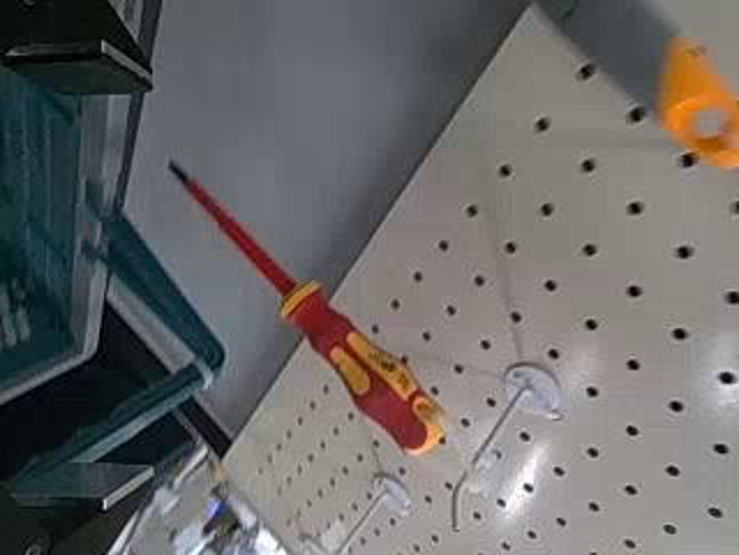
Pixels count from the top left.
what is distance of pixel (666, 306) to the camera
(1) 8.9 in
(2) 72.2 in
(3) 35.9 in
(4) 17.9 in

(1)

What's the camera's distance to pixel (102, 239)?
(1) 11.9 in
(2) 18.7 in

(1)

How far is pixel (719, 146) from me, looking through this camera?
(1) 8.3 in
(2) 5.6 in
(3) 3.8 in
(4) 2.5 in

(2)

